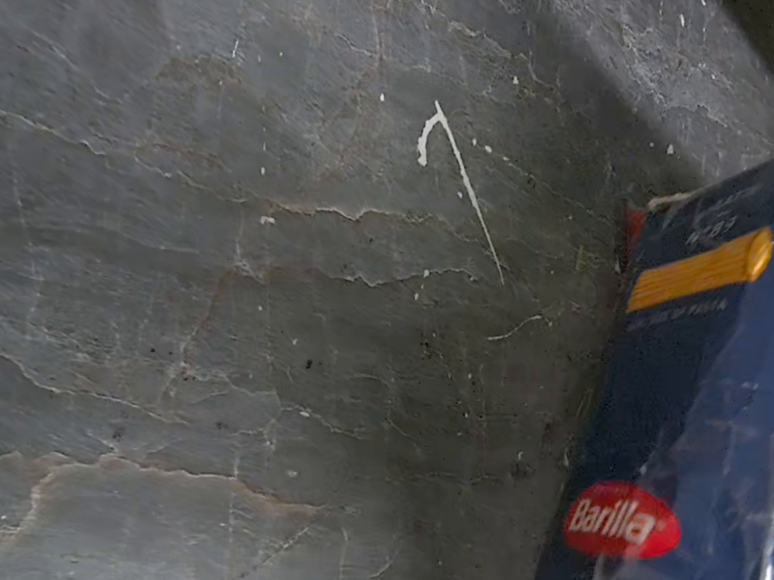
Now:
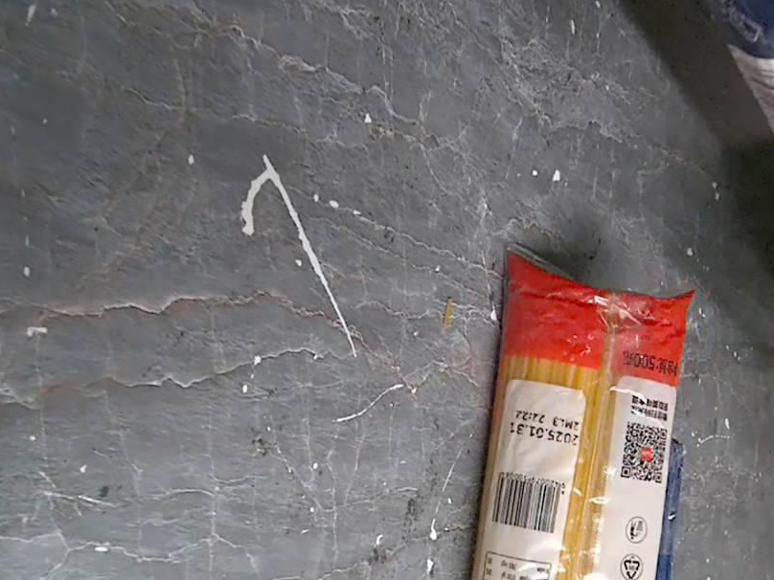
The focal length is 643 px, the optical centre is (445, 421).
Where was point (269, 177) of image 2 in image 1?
[439, 119]
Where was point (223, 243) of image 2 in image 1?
[404, 169]
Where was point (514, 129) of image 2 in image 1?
[634, 104]
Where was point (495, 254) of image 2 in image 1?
[619, 212]
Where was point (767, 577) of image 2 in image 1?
out of view
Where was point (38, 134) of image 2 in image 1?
[276, 63]
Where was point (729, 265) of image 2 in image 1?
out of view
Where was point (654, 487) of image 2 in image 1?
out of view
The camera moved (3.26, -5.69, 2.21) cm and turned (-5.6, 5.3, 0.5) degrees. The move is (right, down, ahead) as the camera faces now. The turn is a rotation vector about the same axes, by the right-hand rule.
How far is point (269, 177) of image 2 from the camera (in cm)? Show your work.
Match in image 1: (439, 119)
Lens distortion: small, but non-square pixels can throw off triangulation
Depth by eye ≈ 21.2 cm
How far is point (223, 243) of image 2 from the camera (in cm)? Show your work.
Match in image 1: (404, 169)
Lens distortion: small, but non-square pixels can throw off triangulation
Depth by eye ≈ 20.4 cm
